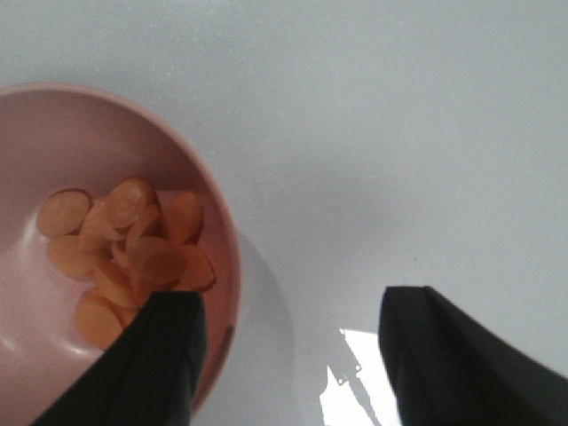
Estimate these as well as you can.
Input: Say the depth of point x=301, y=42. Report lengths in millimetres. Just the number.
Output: 210
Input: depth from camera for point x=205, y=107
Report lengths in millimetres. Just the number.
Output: 208
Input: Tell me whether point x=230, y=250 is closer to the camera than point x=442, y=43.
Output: Yes.
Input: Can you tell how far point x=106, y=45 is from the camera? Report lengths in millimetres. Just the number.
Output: 209
